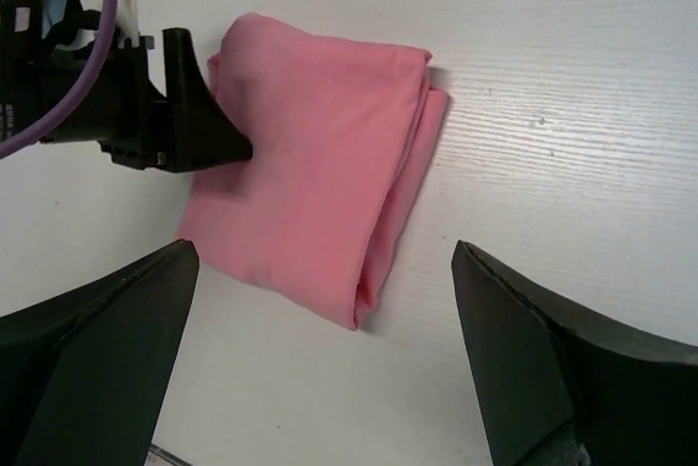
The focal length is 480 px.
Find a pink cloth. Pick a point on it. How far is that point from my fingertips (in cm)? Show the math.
Where the fingertips would meet: pixel (323, 254), depth ≈ 14.9 cm
Pink cloth: pixel (341, 116), depth ≈ 35.1 cm
Ahead = object depth - fingertip depth = 35.1 - 14.9 = 20.2 cm
Right of the fingertips ≈ 0.5 cm
Down from the fingertips ≈ -7.8 cm
Straight-line distance = √(ahead² + right² + down²) = √(20.2² + 0.5² + (-7.8)²) = 21.7 cm
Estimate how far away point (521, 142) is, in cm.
32.0
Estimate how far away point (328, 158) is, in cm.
35.2
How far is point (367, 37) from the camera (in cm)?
38.0
